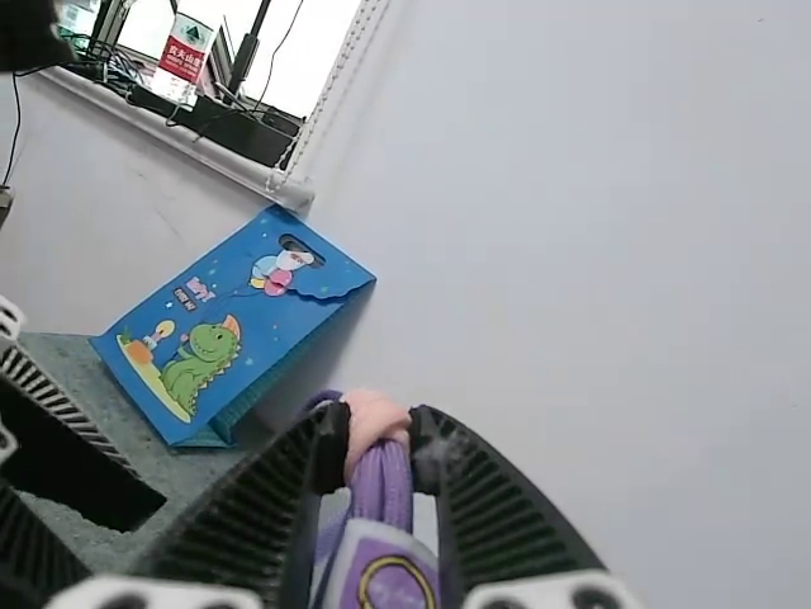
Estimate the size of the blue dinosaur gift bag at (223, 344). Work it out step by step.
True size: about 25.7 cm
Endpoints: (138, 408), (344, 255)
Size in pixels = sqrt((344 - 138)^2 + (408 - 255)^2) = 257 px
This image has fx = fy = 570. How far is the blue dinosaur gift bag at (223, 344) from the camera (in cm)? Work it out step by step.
Depth = focal length * true size / size in pixels = 570 * 25.7 / 257 = 57.0 cm
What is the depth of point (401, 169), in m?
0.617
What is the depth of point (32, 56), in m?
0.105
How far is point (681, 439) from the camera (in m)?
0.455
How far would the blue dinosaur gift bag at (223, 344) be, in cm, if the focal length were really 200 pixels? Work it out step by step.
Depth = focal length * true size / size in pixels = 200 * 25.7 / 257 = 20.0 cm
